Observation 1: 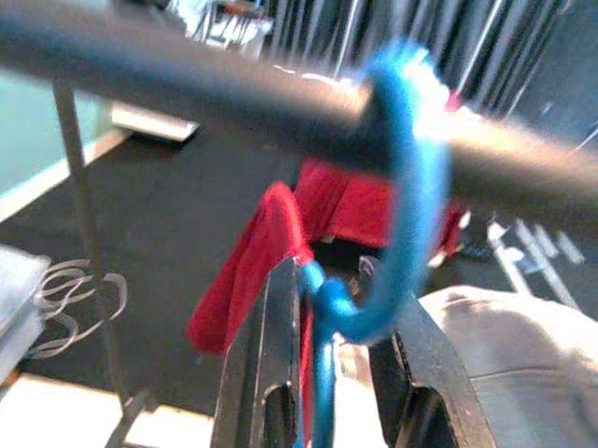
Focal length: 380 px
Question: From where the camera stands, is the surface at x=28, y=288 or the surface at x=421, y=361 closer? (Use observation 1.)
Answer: The surface at x=421, y=361

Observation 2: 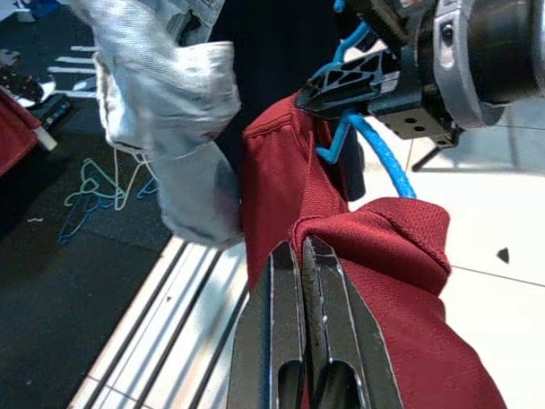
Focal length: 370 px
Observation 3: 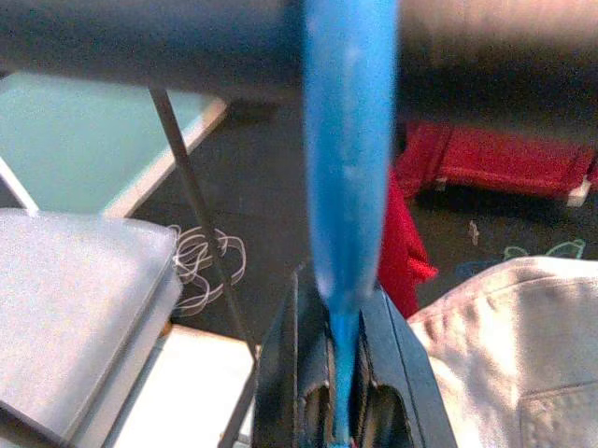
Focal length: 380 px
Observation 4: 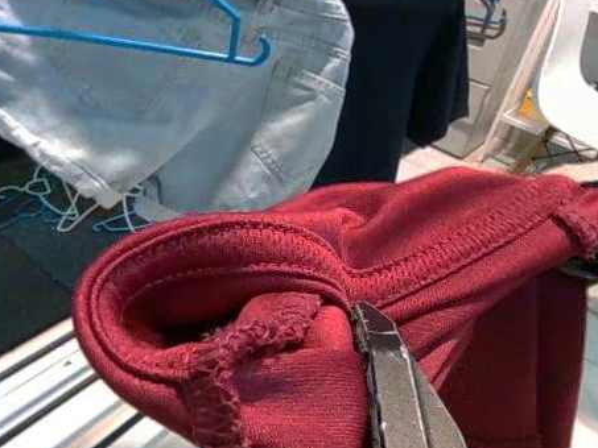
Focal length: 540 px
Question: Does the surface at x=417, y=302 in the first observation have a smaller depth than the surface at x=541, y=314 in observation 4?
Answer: Yes

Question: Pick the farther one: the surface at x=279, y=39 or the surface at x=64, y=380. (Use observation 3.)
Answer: The surface at x=64, y=380

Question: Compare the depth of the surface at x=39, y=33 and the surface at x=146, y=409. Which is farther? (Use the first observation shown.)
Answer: The surface at x=146, y=409

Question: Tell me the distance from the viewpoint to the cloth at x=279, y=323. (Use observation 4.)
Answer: 0.076 m

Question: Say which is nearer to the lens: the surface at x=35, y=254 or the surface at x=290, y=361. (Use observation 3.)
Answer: The surface at x=290, y=361

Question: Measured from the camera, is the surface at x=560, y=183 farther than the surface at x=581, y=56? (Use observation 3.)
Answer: Yes

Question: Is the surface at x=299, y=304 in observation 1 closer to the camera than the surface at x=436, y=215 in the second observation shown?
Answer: Yes

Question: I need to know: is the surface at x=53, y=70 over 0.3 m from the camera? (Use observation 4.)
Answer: Yes

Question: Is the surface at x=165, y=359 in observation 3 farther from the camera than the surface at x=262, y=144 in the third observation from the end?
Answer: Yes

